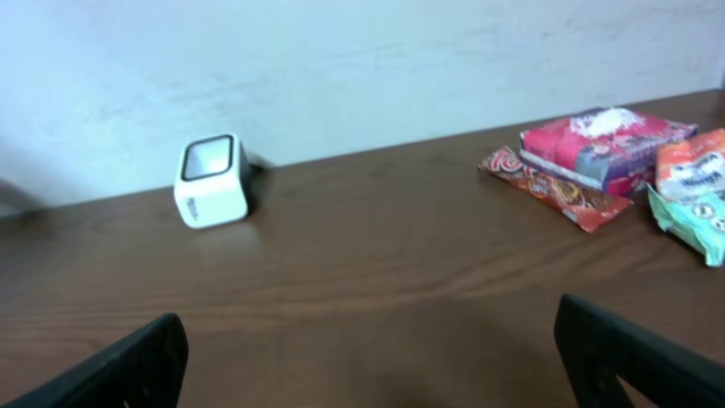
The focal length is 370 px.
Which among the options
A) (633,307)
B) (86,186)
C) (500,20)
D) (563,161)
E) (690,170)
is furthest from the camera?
(86,186)

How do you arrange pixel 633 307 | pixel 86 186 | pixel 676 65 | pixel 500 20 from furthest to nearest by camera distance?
pixel 86 186, pixel 676 65, pixel 500 20, pixel 633 307

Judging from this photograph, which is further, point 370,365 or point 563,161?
point 563,161

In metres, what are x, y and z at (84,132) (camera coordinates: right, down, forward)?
(-0.449, -0.115, 0.594)

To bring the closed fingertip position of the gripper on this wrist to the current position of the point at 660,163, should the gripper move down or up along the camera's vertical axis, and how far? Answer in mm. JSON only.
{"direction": "up", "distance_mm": 70}

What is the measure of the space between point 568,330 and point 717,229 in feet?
0.990

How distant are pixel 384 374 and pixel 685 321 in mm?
217

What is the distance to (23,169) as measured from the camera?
2.071ft

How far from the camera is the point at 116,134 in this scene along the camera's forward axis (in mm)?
597

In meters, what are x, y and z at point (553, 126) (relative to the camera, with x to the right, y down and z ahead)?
(0.229, -0.090, 0.431)

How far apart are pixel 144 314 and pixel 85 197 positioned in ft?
1.379

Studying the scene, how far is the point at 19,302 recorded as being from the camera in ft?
1.410

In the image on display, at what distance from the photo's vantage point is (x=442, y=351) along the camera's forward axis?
0.901ft

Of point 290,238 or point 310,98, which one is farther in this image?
point 310,98

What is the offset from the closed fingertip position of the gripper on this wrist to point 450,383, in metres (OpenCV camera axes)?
(0.063, 0.090, 0.157)

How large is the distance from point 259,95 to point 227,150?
112mm

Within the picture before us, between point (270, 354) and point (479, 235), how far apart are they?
0.761 ft

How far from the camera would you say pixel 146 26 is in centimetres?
51.3

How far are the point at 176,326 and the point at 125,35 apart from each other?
1.902 feet

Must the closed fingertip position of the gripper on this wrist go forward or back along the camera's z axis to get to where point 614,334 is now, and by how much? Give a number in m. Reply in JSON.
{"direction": "back", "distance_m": 0.021}

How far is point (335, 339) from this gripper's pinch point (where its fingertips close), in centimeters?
22.2

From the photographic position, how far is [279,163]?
630 millimetres

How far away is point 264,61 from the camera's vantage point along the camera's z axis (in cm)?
54.0

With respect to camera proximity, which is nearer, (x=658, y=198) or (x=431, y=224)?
(x=658, y=198)

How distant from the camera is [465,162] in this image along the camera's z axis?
0.521 meters

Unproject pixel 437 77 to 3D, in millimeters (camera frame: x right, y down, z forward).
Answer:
(120, -189, 557)

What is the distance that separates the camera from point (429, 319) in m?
0.302
